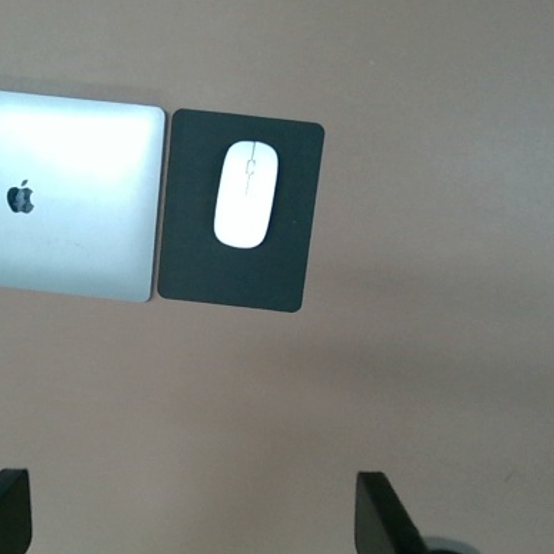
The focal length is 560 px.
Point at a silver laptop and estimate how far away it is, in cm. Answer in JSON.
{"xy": [14, 190], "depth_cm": 60.7}
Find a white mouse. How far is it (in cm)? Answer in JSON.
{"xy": [249, 166], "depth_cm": 59.1}
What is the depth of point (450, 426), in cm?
65.4
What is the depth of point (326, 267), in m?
0.621
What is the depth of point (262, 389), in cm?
65.0
